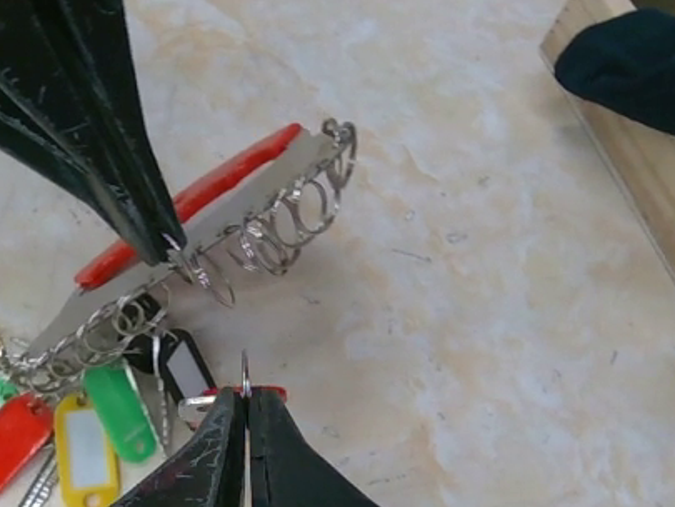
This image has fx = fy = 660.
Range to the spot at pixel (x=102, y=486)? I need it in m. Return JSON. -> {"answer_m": 0.239}
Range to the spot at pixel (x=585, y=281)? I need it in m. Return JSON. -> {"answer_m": 0.329}
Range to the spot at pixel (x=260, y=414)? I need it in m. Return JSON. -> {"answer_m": 0.121}
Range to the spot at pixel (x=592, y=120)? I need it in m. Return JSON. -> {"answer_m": 0.369}
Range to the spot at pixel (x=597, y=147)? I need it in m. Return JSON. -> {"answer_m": 0.368}
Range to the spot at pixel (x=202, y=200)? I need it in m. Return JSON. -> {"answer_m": 0.226}
